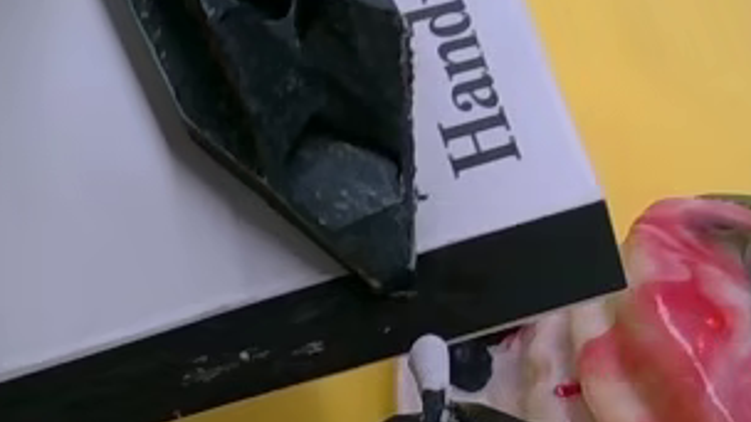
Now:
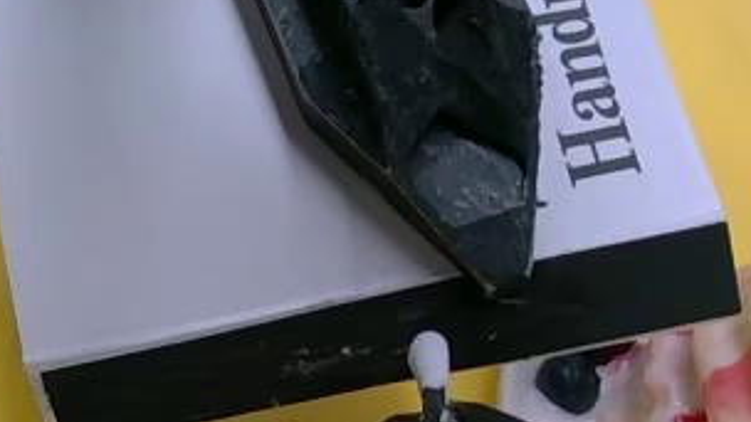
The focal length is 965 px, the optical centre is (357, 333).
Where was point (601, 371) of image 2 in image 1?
[493, 350]
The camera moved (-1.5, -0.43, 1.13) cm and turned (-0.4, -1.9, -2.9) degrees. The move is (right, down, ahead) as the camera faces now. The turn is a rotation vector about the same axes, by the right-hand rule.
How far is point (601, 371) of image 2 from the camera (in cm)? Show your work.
Same point in image 1: (493, 350)
Lens distortion: small
Corrected for the turn = (493, 350) rotated by (0.4, 1.9, 2.9) degrees = (525, 351)
Parallax in x = 525 - 601 = -76 px
Pixels from centre = 525 - 357 = 168 px
Depth = (focal length * move right - pixels from centre * move ahead) / parallax = (965 * (-1.5) - 168 * 1.13) / (-76) = (-1447.5 - 189.84) / (-76) = -1637.34 / (-76) = 21.5 cm
